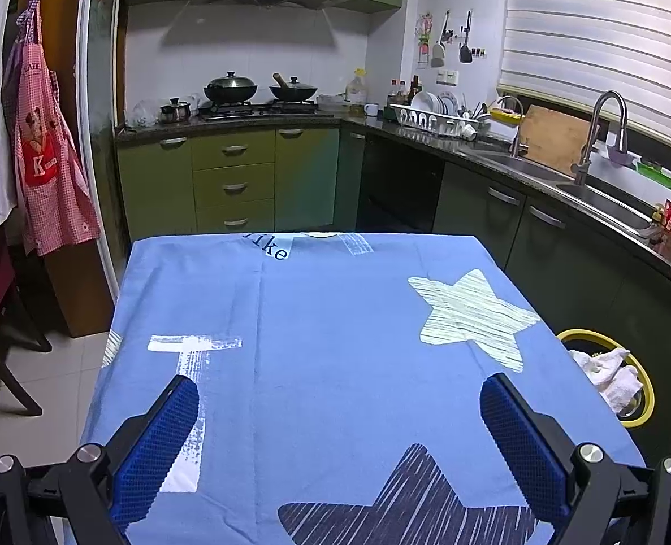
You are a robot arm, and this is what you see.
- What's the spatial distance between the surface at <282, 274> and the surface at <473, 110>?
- I'd say 169.2 centimeters.
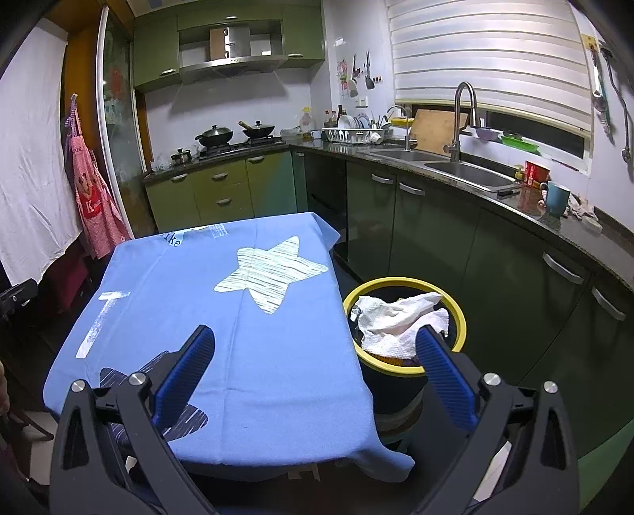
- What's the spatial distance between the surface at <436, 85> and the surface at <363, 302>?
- I'd say 150.8 centimeters.
